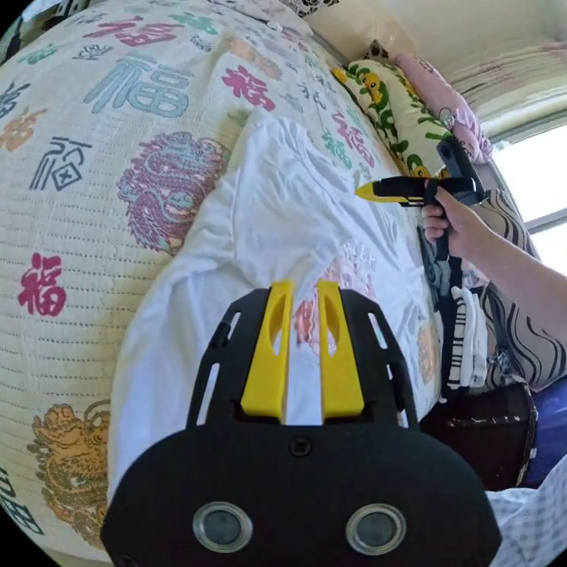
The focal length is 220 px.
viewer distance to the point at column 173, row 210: 8.3 in.
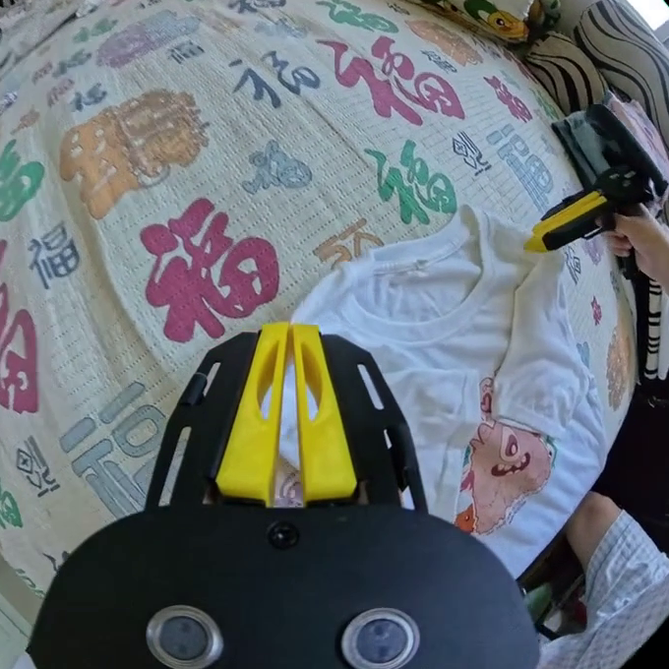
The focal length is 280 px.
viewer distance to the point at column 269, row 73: 10.5 in.
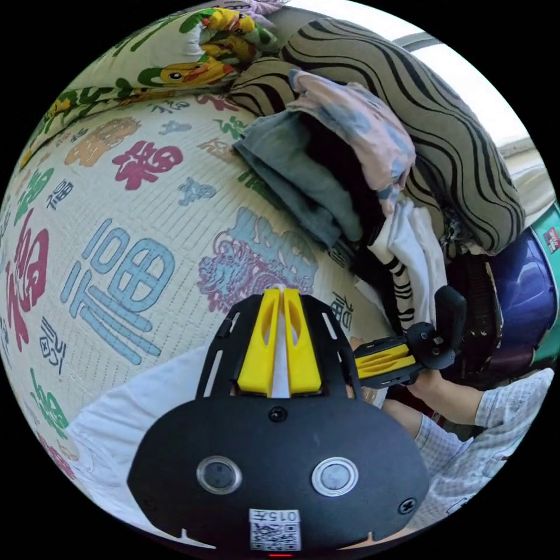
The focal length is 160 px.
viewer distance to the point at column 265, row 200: 11.0 in.
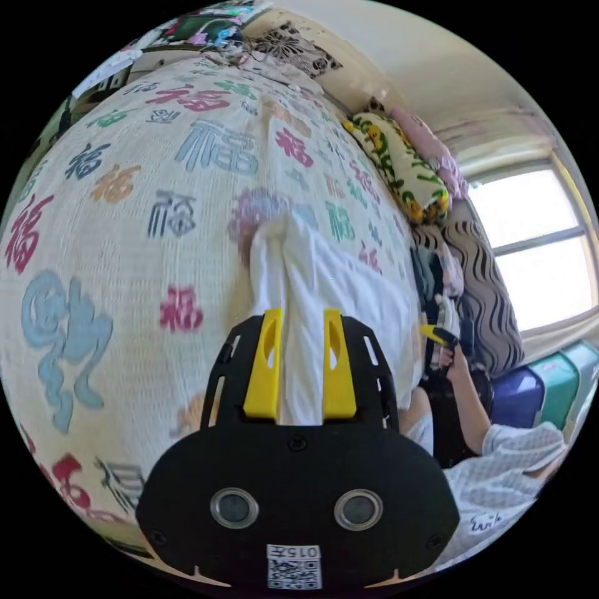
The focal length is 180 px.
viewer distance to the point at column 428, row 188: 30.5 in.
